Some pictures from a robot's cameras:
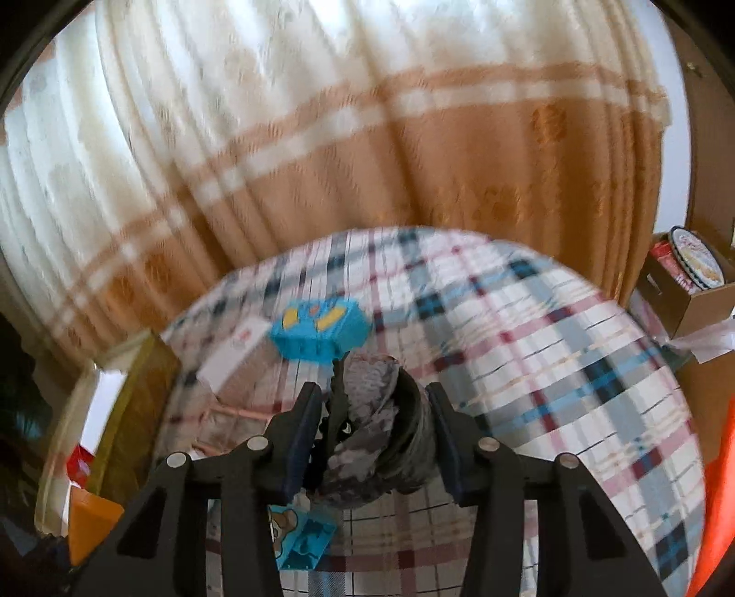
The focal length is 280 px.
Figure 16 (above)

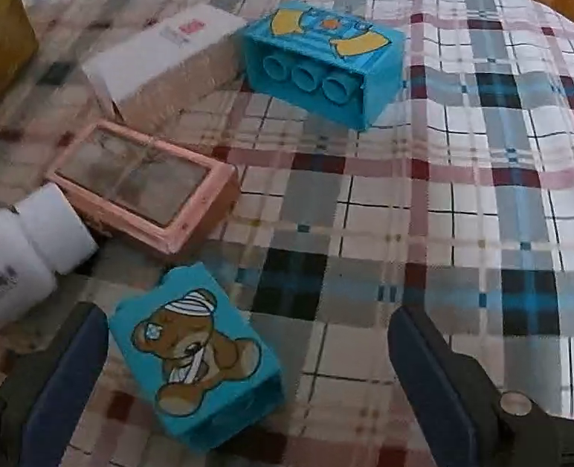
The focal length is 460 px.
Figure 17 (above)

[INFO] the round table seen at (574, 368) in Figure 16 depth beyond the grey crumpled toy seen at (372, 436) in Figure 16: 3.8 centimeters
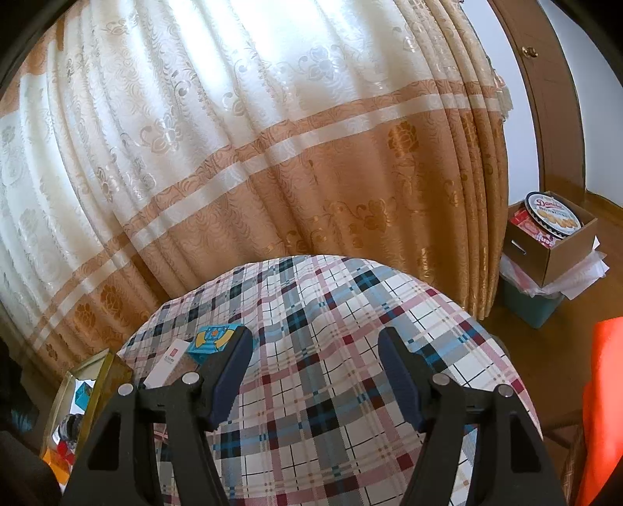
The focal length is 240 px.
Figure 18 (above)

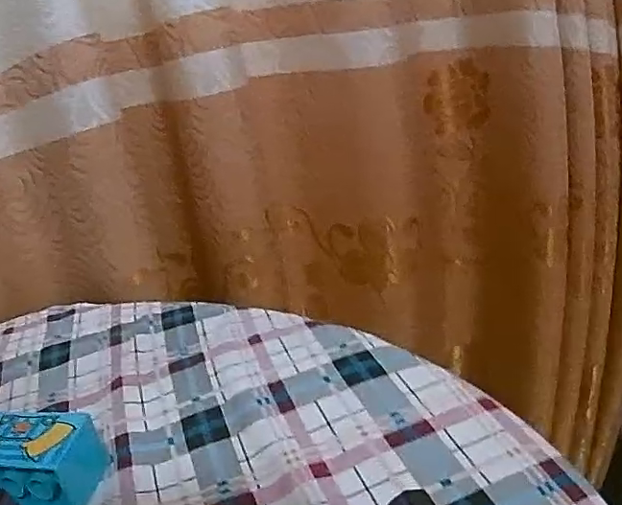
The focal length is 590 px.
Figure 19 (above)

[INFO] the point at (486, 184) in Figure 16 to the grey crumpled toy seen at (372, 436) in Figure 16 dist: 48.0 centimeters
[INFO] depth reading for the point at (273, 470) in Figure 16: 6.6 centimeters
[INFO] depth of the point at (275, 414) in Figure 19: 26.5 centimeters
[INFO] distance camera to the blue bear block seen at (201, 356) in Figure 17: 10.8 centimeters
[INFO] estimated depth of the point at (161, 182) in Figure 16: 31.9 centimeters
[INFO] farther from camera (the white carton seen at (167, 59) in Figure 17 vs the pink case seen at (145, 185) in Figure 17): The white carton
